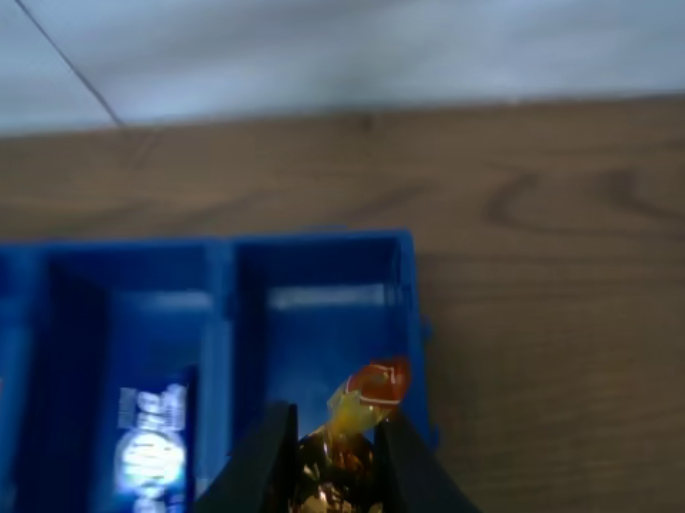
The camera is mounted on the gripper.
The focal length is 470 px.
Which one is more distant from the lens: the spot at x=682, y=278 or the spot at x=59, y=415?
the spot at x=682, y=278
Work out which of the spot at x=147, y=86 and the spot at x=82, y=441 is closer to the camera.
the spot at x=82, y=441
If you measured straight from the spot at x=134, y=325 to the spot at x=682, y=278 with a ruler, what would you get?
about 37.1 cm
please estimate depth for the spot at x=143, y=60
about 28.6 cm
